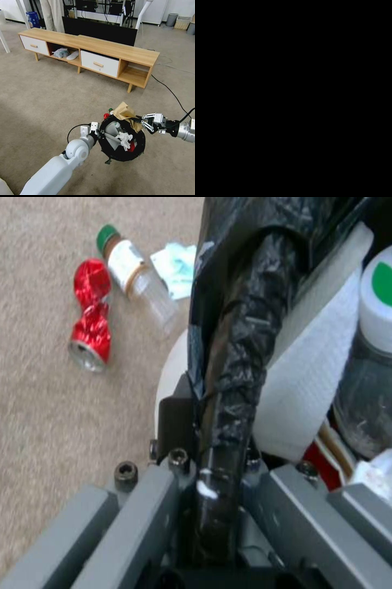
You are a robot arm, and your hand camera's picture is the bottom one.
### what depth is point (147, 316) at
18in

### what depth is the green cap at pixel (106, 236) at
17in

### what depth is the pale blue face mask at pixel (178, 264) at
20in

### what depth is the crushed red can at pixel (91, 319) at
14in

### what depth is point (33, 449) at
12in

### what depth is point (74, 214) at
19in

